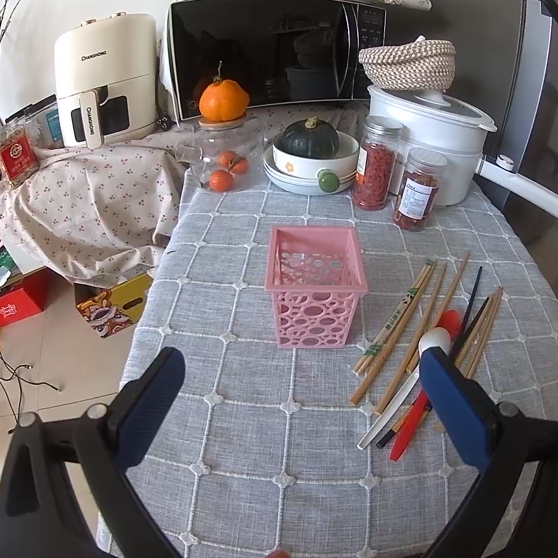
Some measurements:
How wide does the pink perforated utensil basket at pixel (307, 306) measure?
7.6 cm
Compute the depth of the pink perforated utensil basket at pixel (307, 306) in camera coordinates.
22.8 cm
How far does the pink perforated utensil basket at pixel (307, 306) extend at its longest?
11.8 cm
